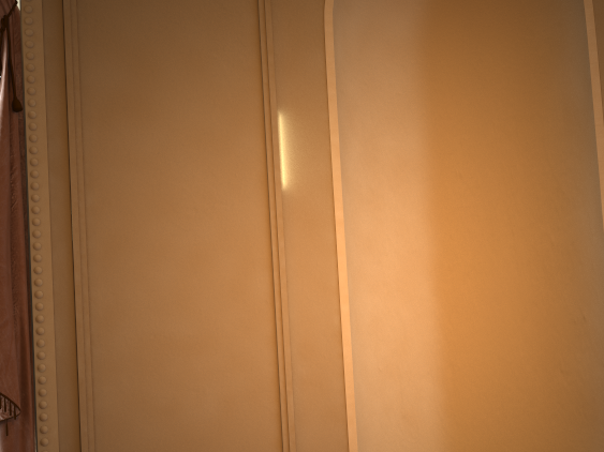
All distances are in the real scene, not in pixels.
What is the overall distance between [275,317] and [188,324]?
294mm

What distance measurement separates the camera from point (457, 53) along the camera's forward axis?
388 centimetres

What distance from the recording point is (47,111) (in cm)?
318

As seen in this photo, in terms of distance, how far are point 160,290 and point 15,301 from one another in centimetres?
46

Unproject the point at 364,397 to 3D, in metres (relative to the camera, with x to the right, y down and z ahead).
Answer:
(0.23, 0.63, 3.43)

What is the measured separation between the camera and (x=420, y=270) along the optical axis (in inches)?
147

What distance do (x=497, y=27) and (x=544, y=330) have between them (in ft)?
4.02

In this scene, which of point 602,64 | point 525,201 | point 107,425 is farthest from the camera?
point 525,201

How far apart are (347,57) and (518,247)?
99 centimetres

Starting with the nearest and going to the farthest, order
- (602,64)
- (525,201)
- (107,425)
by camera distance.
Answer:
(107,425), (602,64), (525,201)

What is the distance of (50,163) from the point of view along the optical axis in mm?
3160

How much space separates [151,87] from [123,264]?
612mm

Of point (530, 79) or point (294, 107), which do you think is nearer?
point (294, 107)

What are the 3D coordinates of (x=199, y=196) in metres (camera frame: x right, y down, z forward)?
(-0.35, -0.10, 3.28)

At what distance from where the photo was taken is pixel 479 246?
12.3 ft

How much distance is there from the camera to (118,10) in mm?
3314

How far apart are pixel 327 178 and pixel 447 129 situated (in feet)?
2.41

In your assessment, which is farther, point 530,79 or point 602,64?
point 530,79

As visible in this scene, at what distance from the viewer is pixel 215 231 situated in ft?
10.7

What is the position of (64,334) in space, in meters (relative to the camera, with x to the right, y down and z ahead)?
(-0.76, 0.35, 3.08)

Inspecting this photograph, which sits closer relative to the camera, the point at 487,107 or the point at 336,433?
the point at 336,433

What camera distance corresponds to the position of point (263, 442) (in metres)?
3.18

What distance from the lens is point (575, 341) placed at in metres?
3.48
